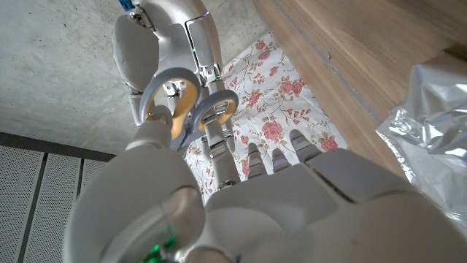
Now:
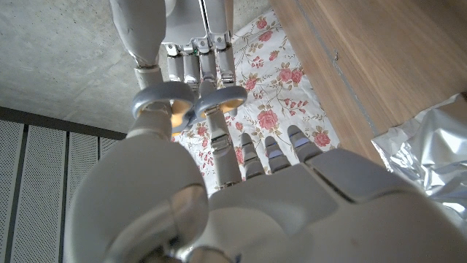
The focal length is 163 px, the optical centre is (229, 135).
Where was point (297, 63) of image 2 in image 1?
[296, 75]
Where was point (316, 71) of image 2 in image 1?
[315, 80]
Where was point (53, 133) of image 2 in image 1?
[69, 160]
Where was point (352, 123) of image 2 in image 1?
[356, 120]
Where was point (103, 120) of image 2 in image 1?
[115, 146]
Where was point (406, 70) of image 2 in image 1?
[391, 46]
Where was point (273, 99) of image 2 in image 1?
[277, 111]
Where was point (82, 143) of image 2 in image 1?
[95, 169]
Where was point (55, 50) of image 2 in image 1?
[77, 82]
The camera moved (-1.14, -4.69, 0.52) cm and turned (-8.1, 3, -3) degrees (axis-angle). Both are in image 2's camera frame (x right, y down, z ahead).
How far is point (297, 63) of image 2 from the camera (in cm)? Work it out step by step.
Same point in image 1: (296, 75)
Lens distortion: small, but non-square pixels can throw off triangulation
Estimated depth ~ 68.5 cm
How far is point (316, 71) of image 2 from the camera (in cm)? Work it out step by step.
Same point in image 1: (315, 80)
Lens distortion: small, but non-square pixels can throw off triangulation
Estimated depth ~ 49.8 cm
